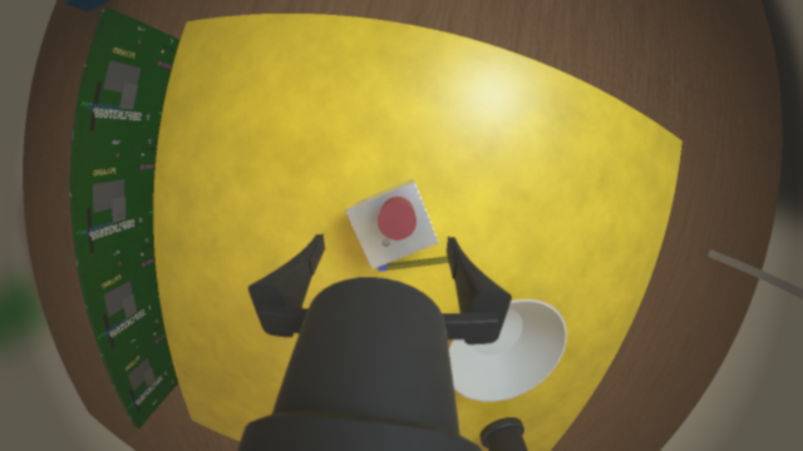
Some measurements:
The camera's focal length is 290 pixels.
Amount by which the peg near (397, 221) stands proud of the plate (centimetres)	4.4
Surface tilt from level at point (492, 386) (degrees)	57
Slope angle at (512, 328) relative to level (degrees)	0
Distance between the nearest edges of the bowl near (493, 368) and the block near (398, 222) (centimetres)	10.0
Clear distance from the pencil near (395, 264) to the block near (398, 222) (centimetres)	1.4
